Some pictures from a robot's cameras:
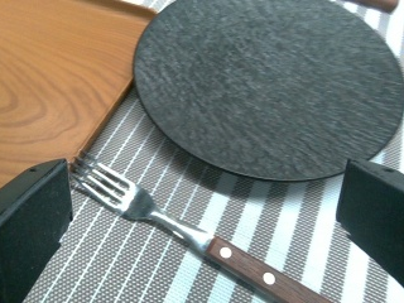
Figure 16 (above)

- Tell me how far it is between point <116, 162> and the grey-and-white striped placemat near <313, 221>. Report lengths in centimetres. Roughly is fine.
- 14 cm
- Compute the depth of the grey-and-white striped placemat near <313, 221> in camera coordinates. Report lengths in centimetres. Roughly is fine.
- 19 cm
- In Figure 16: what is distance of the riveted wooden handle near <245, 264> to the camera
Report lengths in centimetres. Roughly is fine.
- 16 cm
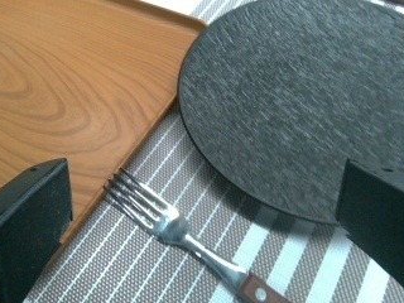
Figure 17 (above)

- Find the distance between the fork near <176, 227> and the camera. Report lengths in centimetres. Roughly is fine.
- 18 cm
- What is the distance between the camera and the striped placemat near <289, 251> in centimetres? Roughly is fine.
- 17 cm
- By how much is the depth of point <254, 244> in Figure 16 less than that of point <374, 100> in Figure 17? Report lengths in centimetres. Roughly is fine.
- 3 cm
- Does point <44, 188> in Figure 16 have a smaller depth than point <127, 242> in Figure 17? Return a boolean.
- True
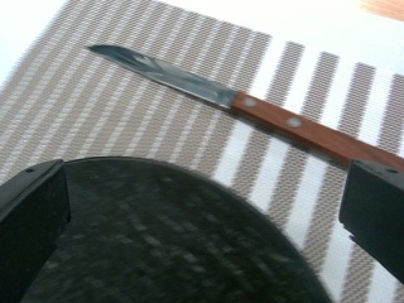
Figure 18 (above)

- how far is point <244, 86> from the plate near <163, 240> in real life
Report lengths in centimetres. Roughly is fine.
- 10 cm
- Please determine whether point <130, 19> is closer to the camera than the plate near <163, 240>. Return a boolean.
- False
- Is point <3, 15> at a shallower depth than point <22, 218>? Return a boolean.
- False
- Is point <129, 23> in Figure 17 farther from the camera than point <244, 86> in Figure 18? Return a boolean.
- True
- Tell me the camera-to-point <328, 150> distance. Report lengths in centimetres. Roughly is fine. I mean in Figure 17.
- 19 cm
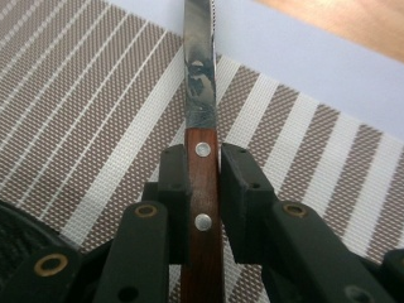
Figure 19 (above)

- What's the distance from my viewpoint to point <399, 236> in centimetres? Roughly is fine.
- 13 cm
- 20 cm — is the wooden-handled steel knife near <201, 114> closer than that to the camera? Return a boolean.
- True
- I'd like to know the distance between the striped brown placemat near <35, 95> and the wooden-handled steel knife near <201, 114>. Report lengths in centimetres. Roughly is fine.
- 9 cm
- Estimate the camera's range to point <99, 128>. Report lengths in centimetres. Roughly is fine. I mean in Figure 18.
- 16 cm
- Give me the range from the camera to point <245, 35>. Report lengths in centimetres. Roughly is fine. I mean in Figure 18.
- 19 cm
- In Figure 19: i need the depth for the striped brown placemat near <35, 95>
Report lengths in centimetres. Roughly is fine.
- 14 cm
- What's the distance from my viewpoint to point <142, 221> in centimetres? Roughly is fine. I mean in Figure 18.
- 13 cm
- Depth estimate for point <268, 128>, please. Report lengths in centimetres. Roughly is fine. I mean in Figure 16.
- 20 cm
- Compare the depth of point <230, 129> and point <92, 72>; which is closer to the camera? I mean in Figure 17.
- Point <230, 129>
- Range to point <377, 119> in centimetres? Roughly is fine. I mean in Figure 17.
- 20 cm
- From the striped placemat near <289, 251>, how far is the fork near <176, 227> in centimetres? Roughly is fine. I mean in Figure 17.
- 7 cm
